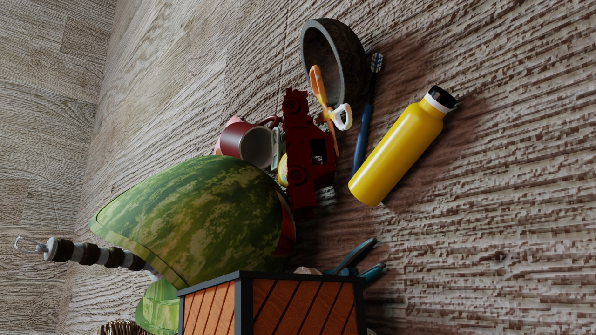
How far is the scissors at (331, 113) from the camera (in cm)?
55.5
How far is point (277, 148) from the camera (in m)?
0.670
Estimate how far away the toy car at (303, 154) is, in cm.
56.7
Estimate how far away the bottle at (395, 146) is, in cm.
46.1
